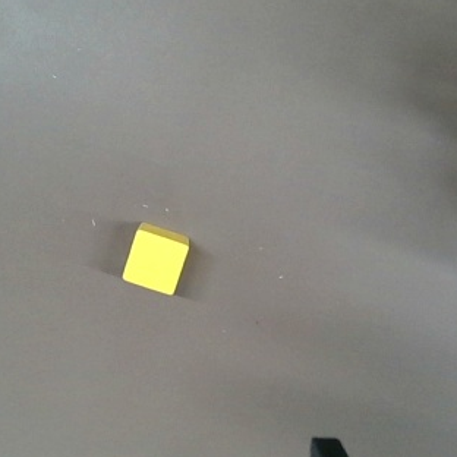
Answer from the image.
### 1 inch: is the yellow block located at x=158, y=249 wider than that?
yep

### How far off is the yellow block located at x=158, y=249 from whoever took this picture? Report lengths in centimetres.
It's about 51.5 centimetres away.

